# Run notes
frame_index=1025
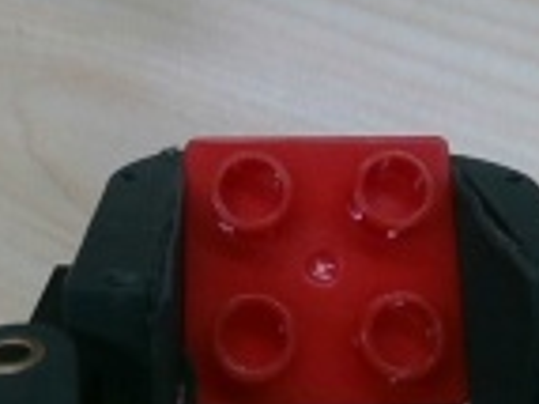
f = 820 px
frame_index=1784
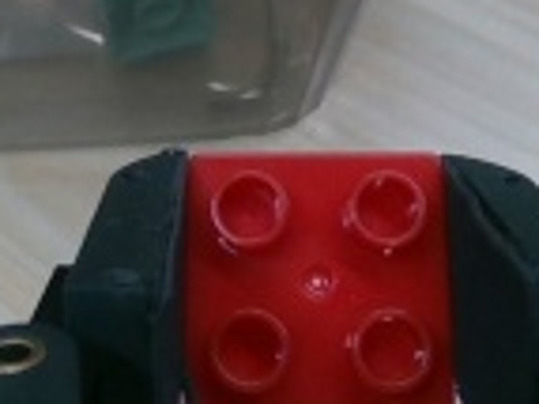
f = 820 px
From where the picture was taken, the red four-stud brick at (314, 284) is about 3.8 inches away.
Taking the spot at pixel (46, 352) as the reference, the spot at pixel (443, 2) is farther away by 7.7 inches.
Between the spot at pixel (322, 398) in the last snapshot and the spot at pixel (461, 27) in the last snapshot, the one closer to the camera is the spot at pixel (322, 398) in the last snapshot.
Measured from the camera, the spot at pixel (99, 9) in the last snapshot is 6.5 inches away.
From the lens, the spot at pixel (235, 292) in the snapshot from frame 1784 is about 3.8 inches away.
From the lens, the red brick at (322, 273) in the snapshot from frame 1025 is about 3.7 inches away.
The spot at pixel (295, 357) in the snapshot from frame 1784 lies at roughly 3.7 inches from the camera.
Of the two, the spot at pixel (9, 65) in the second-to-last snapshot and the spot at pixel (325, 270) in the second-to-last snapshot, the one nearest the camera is the spot at pixel (325, 270) in the second-to-last snapshot.
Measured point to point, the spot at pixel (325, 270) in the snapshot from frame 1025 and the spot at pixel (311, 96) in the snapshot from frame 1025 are 3.8 inches apart.
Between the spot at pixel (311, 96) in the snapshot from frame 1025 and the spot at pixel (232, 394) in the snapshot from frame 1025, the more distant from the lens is the spot at pixel (311, 96) in the snapshot from frame 1025.
